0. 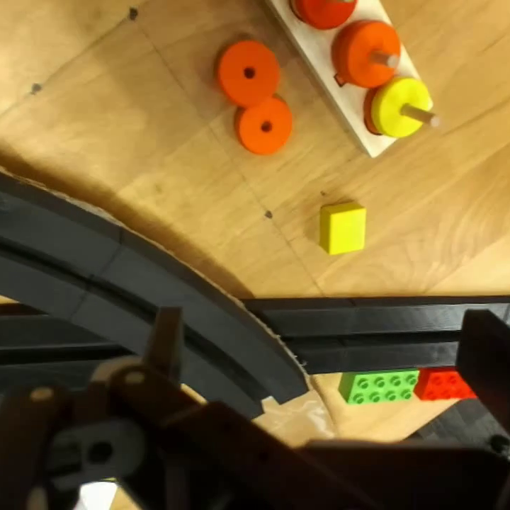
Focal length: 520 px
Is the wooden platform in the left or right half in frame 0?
right
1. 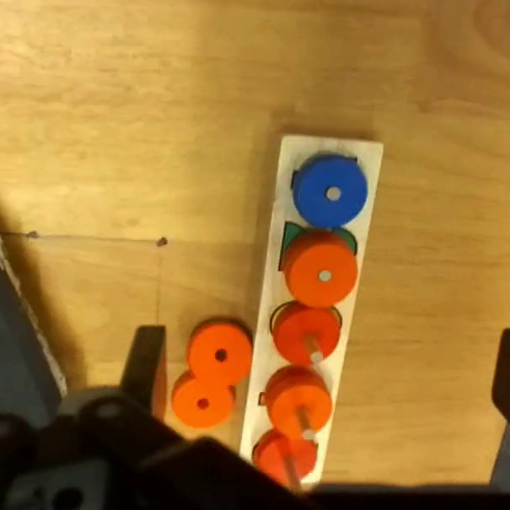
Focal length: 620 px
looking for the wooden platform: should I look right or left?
left
